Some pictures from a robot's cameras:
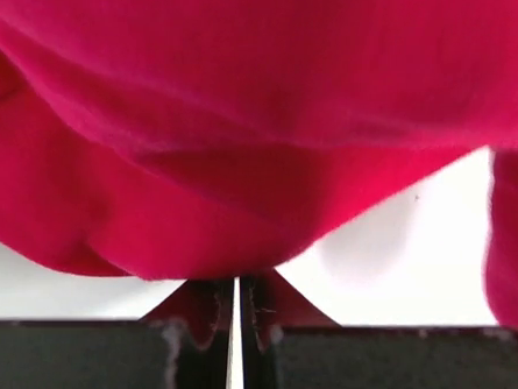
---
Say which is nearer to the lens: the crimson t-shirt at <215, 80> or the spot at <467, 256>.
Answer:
crimson t-shirt at <215, 80>
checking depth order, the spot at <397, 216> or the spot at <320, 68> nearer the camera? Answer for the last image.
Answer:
spot at <320, 68>
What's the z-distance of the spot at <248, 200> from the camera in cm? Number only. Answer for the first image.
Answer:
10
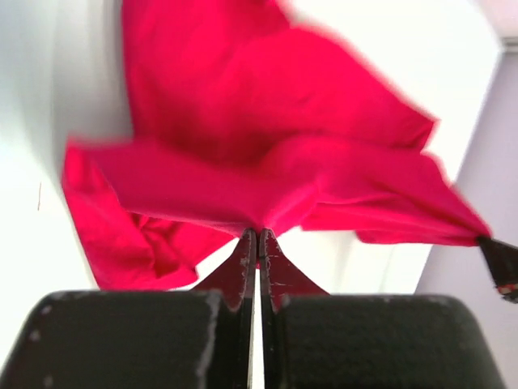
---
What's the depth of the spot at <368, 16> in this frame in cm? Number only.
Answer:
39
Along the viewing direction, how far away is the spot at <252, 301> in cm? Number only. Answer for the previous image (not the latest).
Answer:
9
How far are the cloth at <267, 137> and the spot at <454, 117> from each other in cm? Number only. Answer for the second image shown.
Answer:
53
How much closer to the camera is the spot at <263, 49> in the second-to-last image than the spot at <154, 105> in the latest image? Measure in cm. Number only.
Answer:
19
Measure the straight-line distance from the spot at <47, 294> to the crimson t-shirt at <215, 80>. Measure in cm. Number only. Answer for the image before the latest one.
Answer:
9
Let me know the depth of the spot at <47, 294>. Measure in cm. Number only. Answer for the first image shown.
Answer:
13
